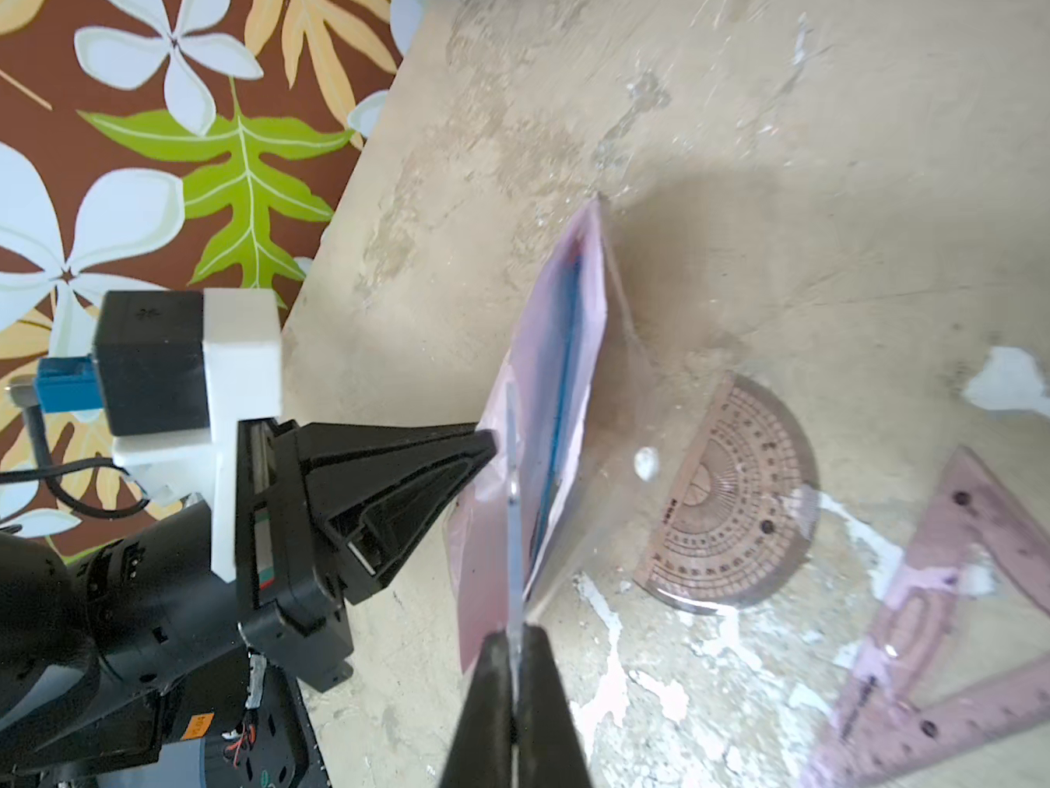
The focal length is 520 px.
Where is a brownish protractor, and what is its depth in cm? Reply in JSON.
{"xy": [725, 497], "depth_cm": 22.2}
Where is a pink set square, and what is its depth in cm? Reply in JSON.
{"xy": [977, 627], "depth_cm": 16.2}
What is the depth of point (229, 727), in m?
0.406
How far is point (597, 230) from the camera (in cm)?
21.9
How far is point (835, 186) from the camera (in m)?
0.224
